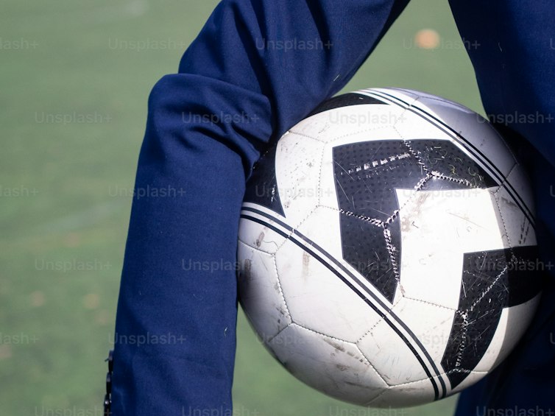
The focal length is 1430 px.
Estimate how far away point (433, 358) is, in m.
1.012
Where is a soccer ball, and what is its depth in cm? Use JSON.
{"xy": [388, 248], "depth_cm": 97.5}
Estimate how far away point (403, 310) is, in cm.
99.0
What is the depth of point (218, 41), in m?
0.918
